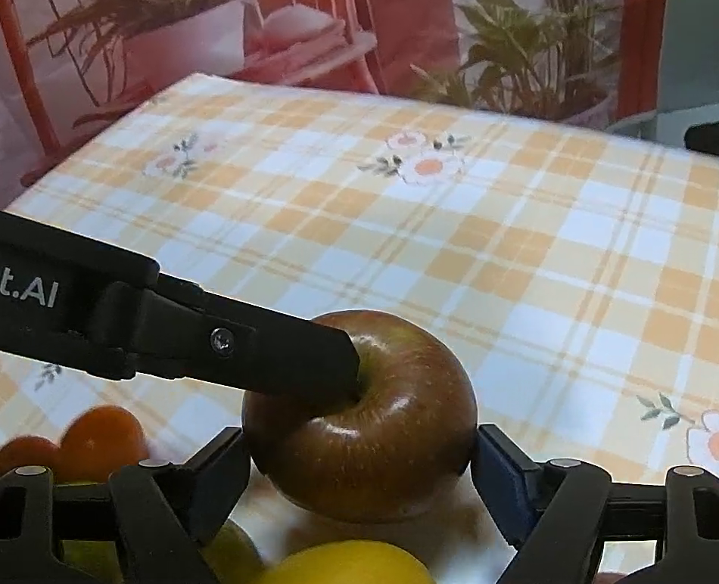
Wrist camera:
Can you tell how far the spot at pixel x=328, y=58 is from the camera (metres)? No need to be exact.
0.65 m

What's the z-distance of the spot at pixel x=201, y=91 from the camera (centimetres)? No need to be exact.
53 cm

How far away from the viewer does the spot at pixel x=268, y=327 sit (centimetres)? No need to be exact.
12 cm

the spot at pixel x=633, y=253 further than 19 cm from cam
yes

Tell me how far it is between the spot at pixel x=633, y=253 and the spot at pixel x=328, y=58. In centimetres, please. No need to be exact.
51 cm

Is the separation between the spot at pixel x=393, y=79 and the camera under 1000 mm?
yes

